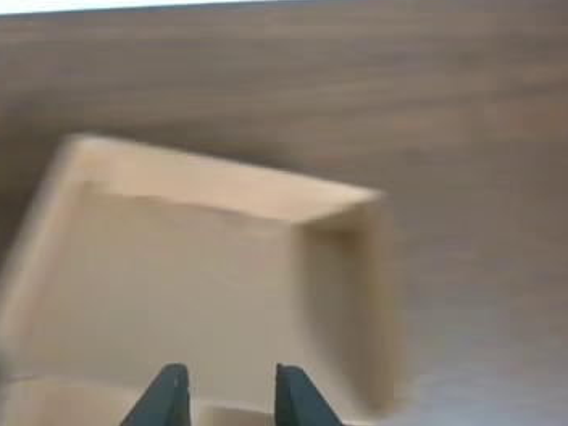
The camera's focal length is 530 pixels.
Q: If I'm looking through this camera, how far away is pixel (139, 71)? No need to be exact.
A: 41 cm.
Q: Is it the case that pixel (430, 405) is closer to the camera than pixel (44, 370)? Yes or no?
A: No.
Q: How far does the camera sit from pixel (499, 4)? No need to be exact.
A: 50 cm.
